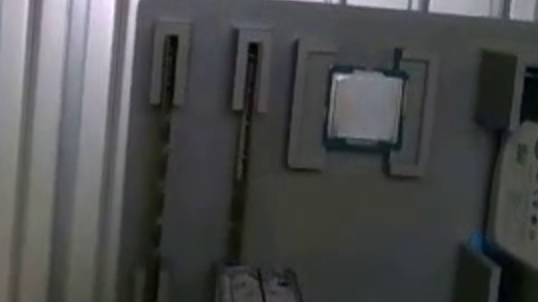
Turning the picture 90 degrees anticlockwise into portrait, which half would hold the grey holder near (355, 247), the bottom or top?
Top
In a per-half count of items, which half's total, right or left, does the grey holder near (355, 247) add to?
Right
What sign is the processor chip near (361, 107)'s horizontal offset from centre if leftward counts as positive, positive or negative?
Negative
Reading the image from its right edge, does the processor chip near (361, 107) come later than the ram?
No
